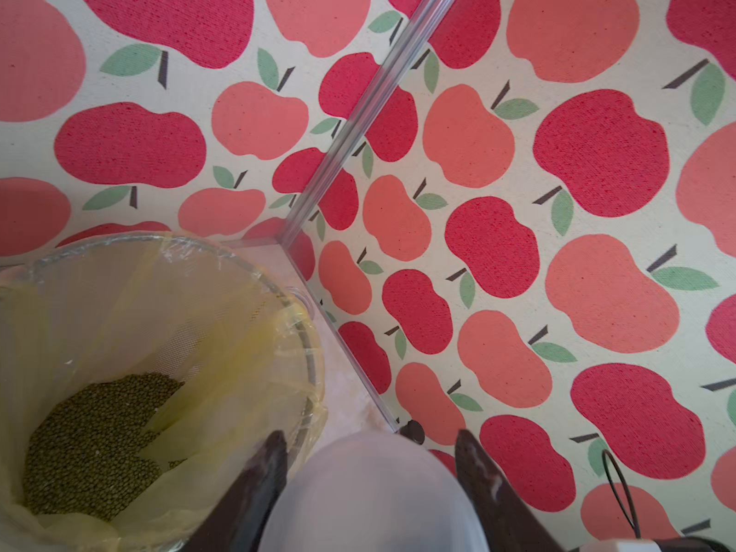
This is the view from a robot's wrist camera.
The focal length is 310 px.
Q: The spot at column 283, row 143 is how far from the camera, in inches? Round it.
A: About 24 inches.
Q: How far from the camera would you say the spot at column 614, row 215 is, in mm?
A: I'd estimate 463 millimeters.
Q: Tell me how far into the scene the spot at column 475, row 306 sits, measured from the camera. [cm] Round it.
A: 60 centimeters, roughly.
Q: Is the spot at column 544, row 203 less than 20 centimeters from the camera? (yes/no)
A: no
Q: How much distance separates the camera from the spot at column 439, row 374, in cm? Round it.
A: 67 centimeters from the camera.
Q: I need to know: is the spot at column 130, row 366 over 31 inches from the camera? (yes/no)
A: no
